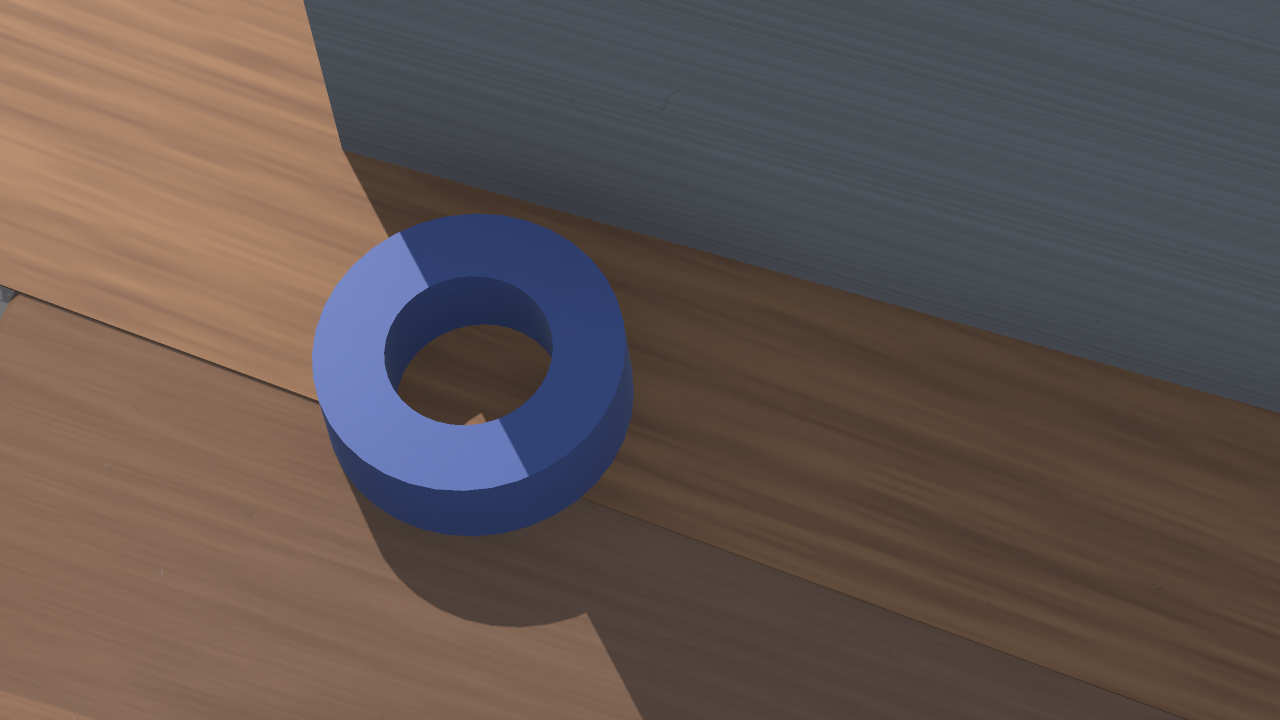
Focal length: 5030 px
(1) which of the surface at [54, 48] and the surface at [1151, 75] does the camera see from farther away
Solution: The surface at [54, 48]
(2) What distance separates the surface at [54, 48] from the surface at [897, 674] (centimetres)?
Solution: Approx. 22.0 centimetres
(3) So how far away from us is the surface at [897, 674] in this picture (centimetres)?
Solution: Approx. 92.9 centimetres
